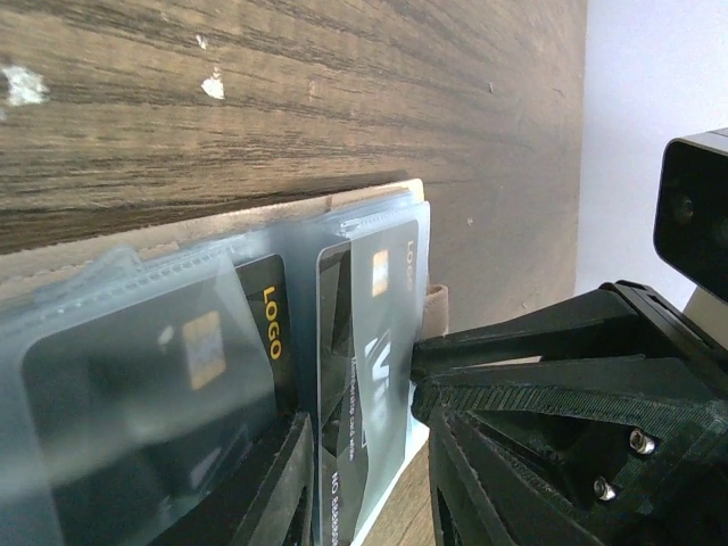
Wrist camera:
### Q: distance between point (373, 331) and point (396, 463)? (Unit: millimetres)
56 millimetres.

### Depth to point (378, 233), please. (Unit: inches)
4.4 inches.

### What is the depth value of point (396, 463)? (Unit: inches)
5.7 inches.

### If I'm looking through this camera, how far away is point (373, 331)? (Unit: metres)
0.115 metres.

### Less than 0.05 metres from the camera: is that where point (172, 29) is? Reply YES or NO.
NO.

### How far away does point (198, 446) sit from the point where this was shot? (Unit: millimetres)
70 millimetres.

